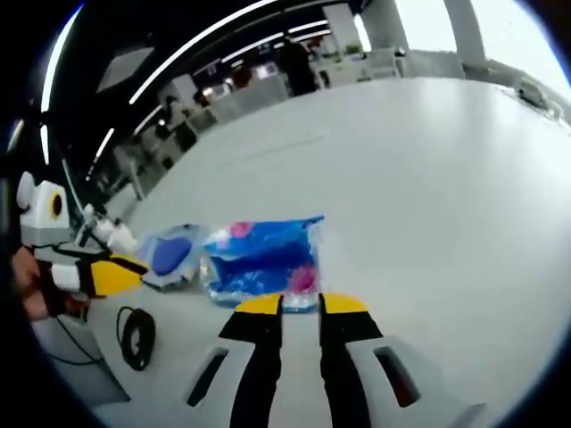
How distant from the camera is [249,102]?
3.146ft

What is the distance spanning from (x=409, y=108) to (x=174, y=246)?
23.56 inches

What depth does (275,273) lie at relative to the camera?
0.175 metres

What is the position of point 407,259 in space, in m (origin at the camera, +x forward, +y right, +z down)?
(0.146, 0.103, 0.045)

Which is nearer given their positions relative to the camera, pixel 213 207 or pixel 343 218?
pixel 343 218

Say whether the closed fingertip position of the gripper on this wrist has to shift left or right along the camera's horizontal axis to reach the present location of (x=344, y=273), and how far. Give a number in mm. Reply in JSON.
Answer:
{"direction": "right", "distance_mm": 35}

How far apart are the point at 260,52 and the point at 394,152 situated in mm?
3402

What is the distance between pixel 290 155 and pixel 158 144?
14.429 feet

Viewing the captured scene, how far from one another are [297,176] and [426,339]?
0.276 m

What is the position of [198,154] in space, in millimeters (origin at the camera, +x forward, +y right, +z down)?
(699, -402, -230)

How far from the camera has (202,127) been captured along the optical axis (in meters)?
2.324

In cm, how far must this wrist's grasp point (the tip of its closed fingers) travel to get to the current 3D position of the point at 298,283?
3.7

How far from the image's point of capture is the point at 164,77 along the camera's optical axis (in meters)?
2.513

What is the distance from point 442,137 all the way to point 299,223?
11.84 inches

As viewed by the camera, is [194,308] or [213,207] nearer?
[194,308]

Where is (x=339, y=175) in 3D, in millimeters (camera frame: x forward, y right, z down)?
(266, 66, -50)

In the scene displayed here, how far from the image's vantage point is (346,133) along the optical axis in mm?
358

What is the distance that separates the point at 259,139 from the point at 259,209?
315 mm

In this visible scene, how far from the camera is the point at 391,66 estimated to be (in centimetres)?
199.5

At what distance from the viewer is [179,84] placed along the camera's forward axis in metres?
2.699

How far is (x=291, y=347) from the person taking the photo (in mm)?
127

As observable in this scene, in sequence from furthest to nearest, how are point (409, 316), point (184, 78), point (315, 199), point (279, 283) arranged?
point (184, 78) > point (315, 199) > point (279, 283) > point (409, 316)

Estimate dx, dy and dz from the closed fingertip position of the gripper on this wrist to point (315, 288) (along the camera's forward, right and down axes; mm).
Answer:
(29, 7, 15)

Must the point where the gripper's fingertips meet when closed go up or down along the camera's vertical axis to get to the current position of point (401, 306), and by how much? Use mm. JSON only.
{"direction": "down", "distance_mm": 23}

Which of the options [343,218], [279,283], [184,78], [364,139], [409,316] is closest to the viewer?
[409,316]

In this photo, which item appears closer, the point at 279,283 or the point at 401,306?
the point at 401,306

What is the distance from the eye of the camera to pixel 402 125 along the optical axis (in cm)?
31.4
